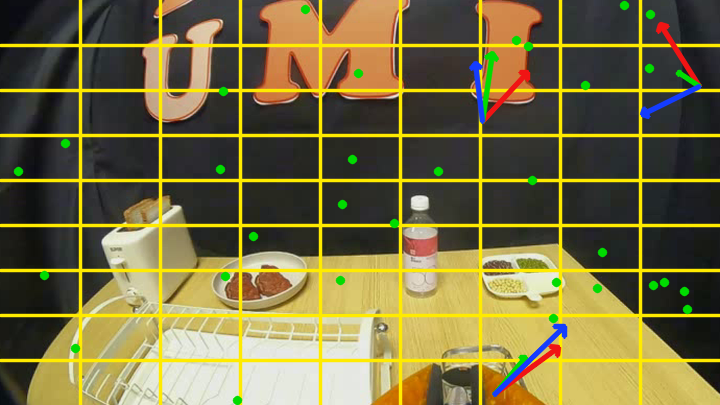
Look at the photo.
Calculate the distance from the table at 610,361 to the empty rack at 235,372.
About 0.494 metres, straight-line.

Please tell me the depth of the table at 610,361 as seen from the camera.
About 0.299 metres.

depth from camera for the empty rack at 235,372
Approximately 0.383 metres.

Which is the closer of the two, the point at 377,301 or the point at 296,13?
It looks like the point at 377,301 is nearer.

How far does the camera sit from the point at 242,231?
The point at 242,231 sits about 0.827 metres away.

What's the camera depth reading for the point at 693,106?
Looks like 0.496 metres.

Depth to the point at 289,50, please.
The camera is 0.690 metres from the point at 289,50.

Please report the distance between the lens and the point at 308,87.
That's 0.714 metres.

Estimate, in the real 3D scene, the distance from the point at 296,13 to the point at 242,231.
Close to 0.600 metres.

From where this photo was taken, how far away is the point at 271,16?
Maybe 0.664 metres.

